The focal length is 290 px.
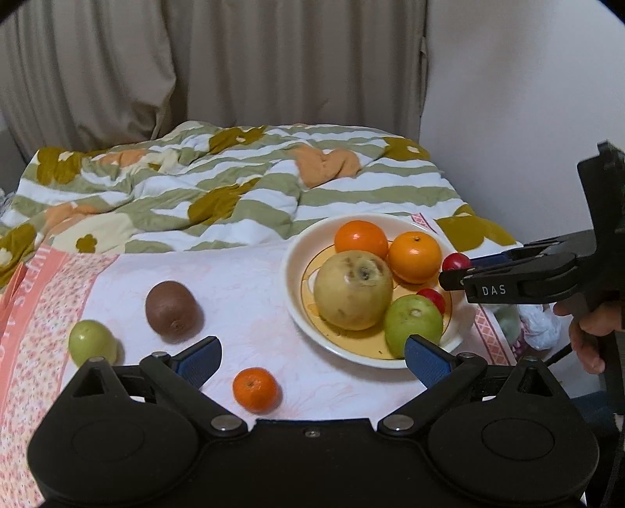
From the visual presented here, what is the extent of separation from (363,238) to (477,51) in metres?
0.946

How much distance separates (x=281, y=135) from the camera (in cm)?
101.7

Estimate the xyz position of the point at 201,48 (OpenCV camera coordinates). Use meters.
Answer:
(-0.468, -0.946, 0.890)

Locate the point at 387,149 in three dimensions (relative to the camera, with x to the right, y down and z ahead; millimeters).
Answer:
(265, -438, 953)

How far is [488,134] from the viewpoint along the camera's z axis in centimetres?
75.8

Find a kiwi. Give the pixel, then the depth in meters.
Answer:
(171, 308), 0.245 meters

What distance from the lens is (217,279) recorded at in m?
0.314

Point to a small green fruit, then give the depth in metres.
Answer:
[91, 342], 0.205 metres

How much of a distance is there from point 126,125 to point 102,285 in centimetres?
114.0

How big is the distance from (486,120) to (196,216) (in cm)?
94.3

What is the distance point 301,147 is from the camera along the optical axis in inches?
34.48

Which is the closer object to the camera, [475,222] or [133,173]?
[475,222]

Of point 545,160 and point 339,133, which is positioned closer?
point 545,160

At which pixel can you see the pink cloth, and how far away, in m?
(242, 281), 0.312 m

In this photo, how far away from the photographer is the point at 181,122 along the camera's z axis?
1.144m

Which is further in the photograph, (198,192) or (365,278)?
(198,192)

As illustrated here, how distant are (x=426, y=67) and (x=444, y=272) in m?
1.201

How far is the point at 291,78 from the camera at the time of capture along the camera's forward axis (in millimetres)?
1091

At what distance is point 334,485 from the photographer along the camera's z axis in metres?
0.044

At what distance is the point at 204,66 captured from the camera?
0.964 meters
